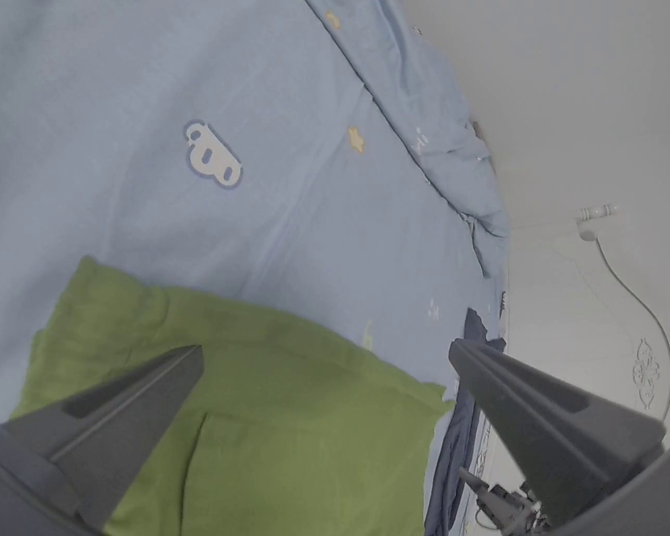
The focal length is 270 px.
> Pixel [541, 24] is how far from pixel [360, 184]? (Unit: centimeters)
137.7 centimeters.
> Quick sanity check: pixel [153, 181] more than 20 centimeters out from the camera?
No.
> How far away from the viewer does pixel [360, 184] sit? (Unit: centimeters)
30.2 centimeters.
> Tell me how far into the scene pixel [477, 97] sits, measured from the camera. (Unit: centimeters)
114.1 centimeters.
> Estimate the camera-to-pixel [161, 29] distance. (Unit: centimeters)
12.1 centimeters.
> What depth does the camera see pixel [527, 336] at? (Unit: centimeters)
92.7 centimeters.
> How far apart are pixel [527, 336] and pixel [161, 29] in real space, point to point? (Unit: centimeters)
126.8 centimeters.
